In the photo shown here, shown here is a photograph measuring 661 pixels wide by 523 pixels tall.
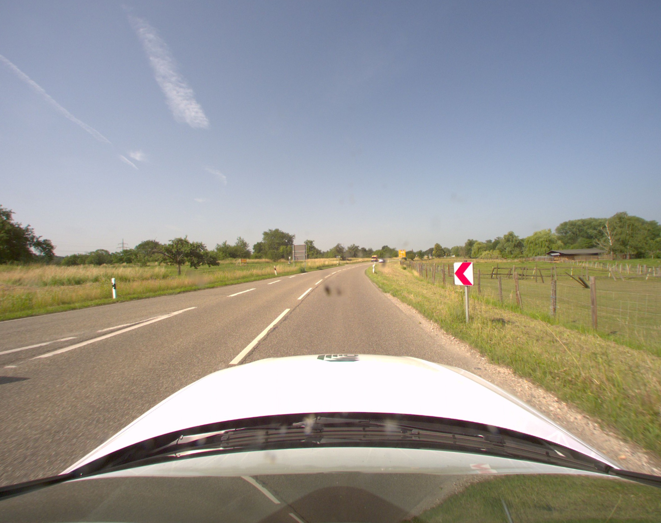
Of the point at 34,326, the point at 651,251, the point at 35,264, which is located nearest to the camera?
the point at 34,326

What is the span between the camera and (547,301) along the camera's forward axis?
41.9 feet

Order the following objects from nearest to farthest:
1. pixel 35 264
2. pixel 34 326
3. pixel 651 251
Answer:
pixel 34 326 → pixel 35 264 → pixel 651 251

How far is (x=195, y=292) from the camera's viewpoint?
14.4 meters

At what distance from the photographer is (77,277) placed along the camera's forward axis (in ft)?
66.5

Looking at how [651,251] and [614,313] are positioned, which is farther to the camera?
[651,251]

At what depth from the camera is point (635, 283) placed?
2036 centimetres

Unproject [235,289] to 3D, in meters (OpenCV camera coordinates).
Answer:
(-5.23, 1.54, 13.95)

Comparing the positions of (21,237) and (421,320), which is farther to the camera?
(21,237)

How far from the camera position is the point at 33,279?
1999 centimetres

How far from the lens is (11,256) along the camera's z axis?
3245 cm

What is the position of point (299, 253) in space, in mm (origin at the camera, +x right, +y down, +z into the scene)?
(-4868, -1186, 39208)

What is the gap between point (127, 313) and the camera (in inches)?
317

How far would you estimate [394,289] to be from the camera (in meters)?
11.1

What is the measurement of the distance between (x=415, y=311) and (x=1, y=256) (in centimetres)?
4685

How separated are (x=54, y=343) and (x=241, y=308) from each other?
410 centimetres

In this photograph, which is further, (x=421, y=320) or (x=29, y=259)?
(x=29, y=259)

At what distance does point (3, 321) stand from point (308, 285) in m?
11.6

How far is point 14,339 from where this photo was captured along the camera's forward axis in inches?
215

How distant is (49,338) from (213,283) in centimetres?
1169

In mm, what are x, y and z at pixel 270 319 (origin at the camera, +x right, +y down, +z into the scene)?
(-1569, 1477, 6593)

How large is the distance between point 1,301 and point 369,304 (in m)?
13.8

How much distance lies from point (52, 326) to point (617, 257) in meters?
114
